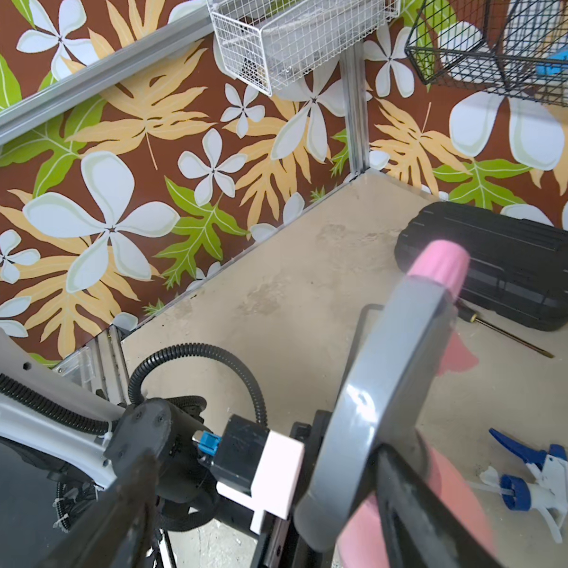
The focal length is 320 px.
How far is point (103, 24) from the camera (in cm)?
46.2
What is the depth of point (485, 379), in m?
0.438
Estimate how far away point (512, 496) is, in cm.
34.9
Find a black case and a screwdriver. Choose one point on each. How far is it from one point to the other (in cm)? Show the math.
Black case: at (535, 263), depth ≈ 44.5 cm
Screwdriver: at (468, 314), depth ≈ 48.7 cm
Gap across the image ≈ 9.6 cm
Depth gap = 48.7 - 44.5 = 4.2 cm
Total distance = sqrt(gap across the image^2 + depth gap^2) = sqrt(9.6^2 + 4.2^2) = 10.5 cm
